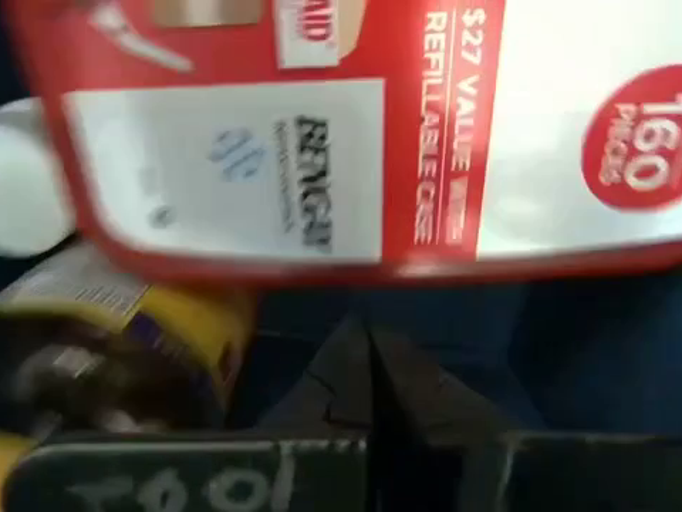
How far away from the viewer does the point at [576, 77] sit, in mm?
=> 88 mm.
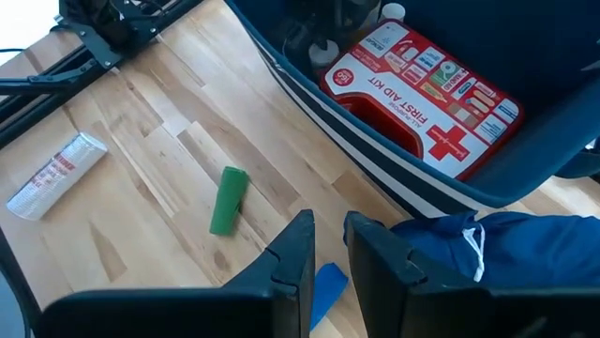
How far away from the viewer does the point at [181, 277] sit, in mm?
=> 451 mm.
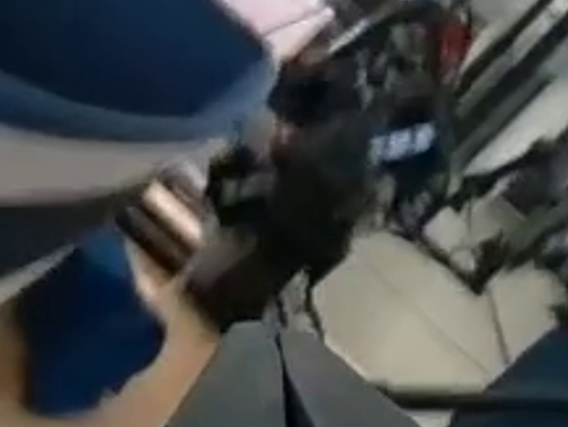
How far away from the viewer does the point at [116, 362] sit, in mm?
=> 564 mm.
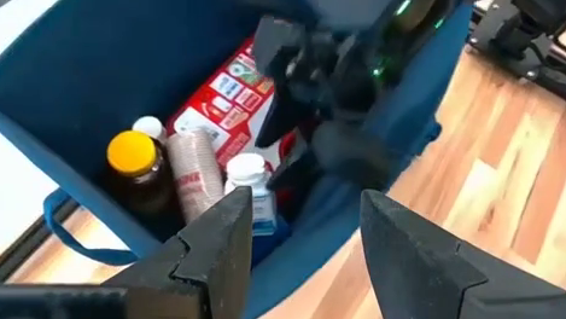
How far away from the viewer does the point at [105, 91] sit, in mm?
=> 411 mm.
